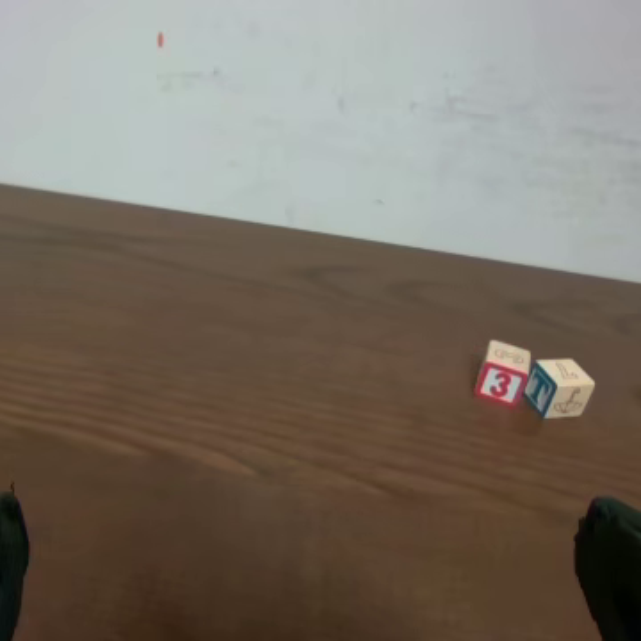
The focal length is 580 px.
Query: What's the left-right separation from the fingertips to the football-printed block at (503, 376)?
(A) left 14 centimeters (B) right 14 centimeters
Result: B
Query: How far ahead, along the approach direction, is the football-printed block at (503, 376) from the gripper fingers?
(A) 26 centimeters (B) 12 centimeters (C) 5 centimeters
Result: A
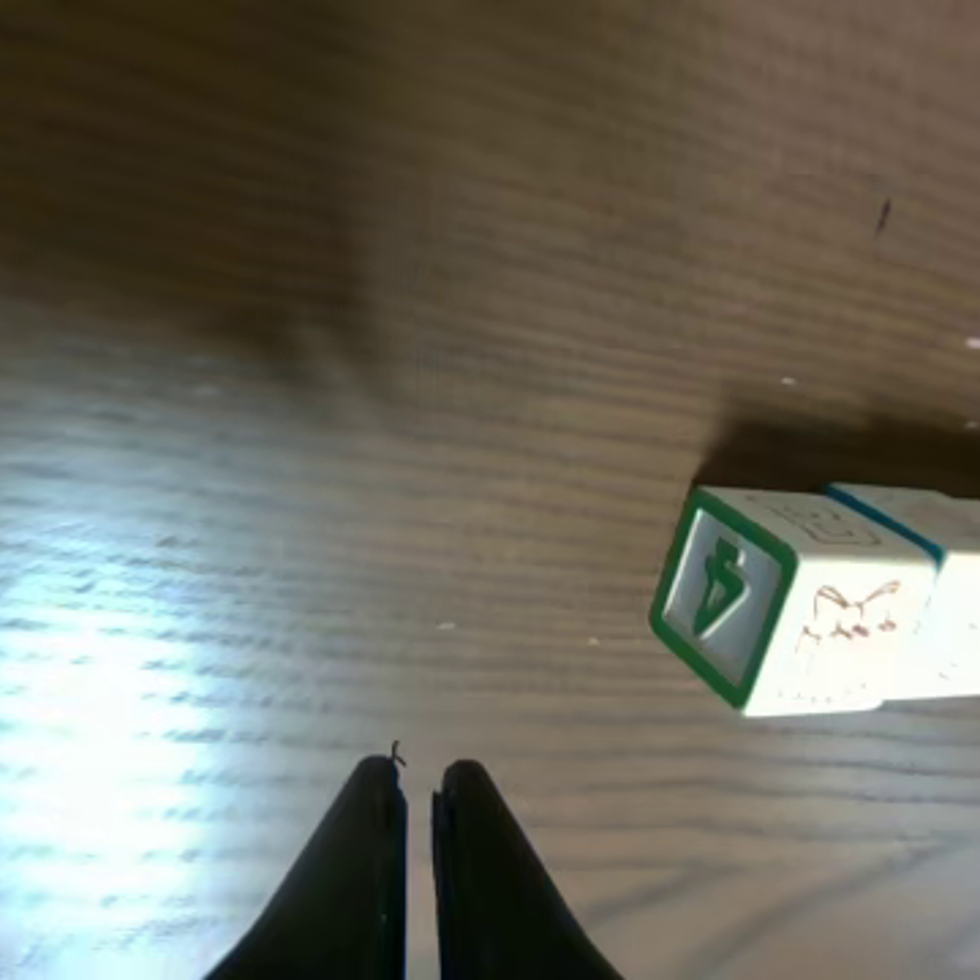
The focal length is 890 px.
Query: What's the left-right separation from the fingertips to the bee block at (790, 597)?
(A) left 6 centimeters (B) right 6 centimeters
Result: B
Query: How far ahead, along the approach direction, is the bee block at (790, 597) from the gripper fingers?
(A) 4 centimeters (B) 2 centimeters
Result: A
